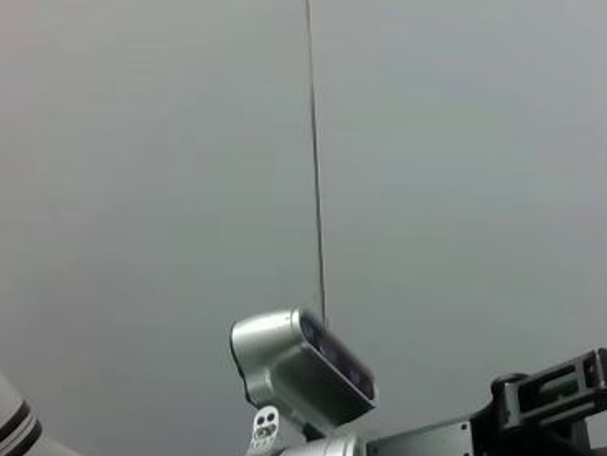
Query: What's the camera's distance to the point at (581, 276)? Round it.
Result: 86 centimeters
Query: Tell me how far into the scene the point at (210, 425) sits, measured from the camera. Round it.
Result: 83 centimeters
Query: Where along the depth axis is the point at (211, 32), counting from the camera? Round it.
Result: 85 centimeters
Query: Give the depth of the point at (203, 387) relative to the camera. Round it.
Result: 83 centimeters
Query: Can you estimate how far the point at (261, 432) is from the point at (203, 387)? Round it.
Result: 32 centimeters
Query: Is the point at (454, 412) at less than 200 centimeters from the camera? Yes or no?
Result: Yes
